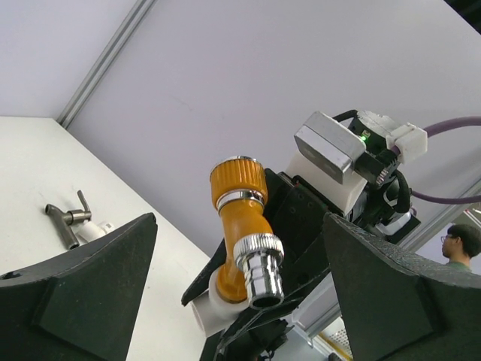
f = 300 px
If your eyes travel up the frame, which of the white elbow fitting seen at (214, 313) or the silver fitting seen at (259, 251) is the final one they meet?
the silver fitting
Rebuilding this photo as paper cutout layers, should the white elbow fitting seen at (214, 313) be placed in front of the silver fitting seen at (259, 251)?
no
Measuring in pixels up from the bottom edge of the photo, is the silver fitting seen at (259, 251) at a greater height than the white elbow fitting seen at (214, 313)?
yes
